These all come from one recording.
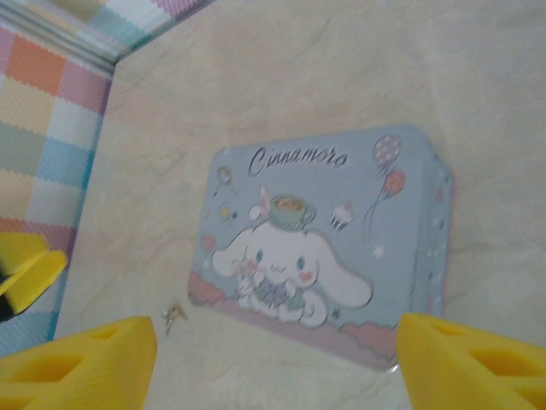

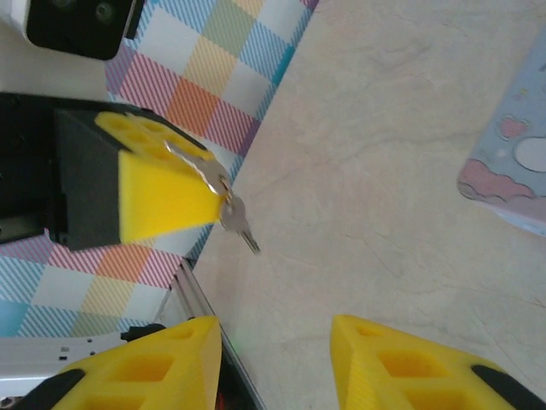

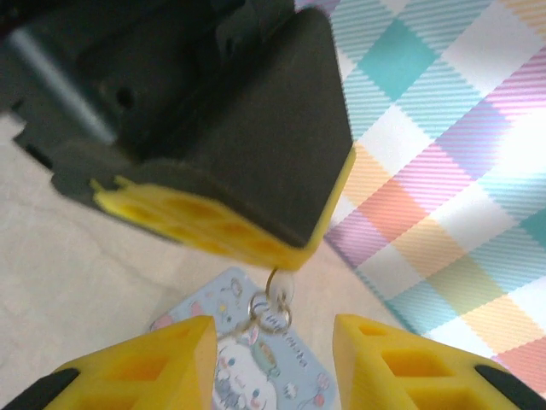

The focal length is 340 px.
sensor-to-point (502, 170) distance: 49.5 centimetres
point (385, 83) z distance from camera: 53.7 centimetres
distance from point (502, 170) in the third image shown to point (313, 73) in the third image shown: 54.1 centimetres
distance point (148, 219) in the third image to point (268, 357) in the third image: 29.3 centimetres
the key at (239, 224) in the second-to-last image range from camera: 13.6 centimetres
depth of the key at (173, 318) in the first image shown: 39.6 centimetres
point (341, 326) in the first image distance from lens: 18.0 centimetres
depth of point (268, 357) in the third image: 32.9 centimetres
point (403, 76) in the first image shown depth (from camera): 26.9 centimetres
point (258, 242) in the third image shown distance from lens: 7.1 centimetres
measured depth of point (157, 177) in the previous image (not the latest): 12.0 centimetres
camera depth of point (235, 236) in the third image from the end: 24.9 centimetres
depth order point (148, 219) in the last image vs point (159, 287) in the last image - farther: Point (159, 287) in the last image
